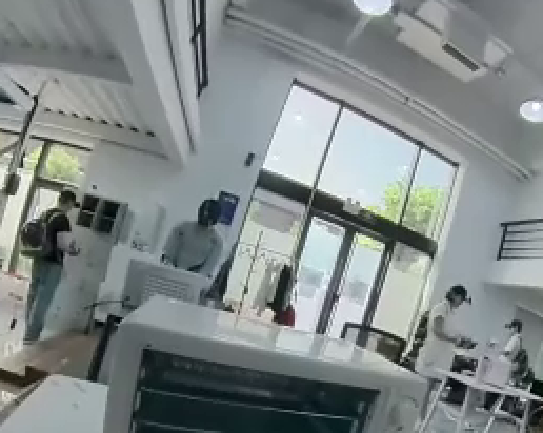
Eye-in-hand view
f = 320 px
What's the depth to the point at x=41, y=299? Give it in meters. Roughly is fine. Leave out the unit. 3.4
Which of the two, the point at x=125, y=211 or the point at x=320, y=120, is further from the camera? point at x=320, y=120
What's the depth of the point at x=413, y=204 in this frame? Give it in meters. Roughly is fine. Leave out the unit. 5.6
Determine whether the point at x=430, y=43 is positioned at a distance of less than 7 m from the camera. yep
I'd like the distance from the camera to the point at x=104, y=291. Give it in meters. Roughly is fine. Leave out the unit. 4.2
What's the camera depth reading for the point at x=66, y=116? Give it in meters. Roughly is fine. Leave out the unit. 4.8
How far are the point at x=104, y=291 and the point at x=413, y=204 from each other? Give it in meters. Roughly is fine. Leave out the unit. 5.3
